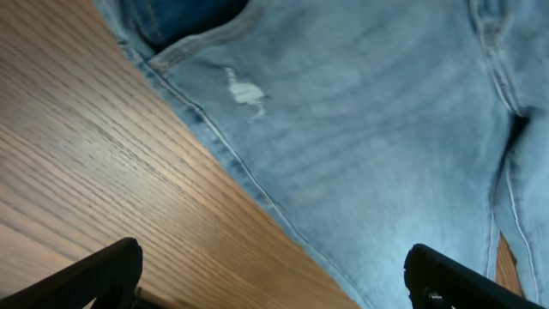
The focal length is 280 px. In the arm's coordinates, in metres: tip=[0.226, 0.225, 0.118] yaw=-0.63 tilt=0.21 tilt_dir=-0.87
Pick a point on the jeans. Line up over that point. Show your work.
Jeans: at (363, 106)
Going straight down, the gripper lands at: (238, 117)
Error right in the picture: about 0.099 m
Error up in the picture: about 0.004 m
Picture right, in the arm's axes = (cos(yaw), sin(yaw)) = (cos(-0.63), sin(-0.63)) = (0.808, -0.589)
Picture up, in the arm's axes = (-sin(yaw), cos(yaw)) = (0.589, 0.808)
Move = error right * picture right + error up * picture up = 0.099 * (0.808, -0.589) + 0.004 * (0.589, 0.808) = (0.082, -0.055) m
New position = tip + move = (0.226, 0.225) + (0.082, -0.055) = (0.308, 0.170) m
Distance to move = sqrt(0.082^2 + (-0.055)^2) = 0.099 m
Lined up already (within 0.02 m)? 0.099 >= 0.02, so no
